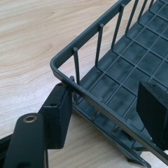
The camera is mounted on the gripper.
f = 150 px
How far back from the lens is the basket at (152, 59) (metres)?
0.206m.

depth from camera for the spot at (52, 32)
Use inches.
9.1in.

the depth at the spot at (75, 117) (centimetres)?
17.8cm.

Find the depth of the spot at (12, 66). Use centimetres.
20.6cm.

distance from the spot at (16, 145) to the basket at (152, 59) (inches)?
7.9in.

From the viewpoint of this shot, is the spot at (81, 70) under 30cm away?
Yes.

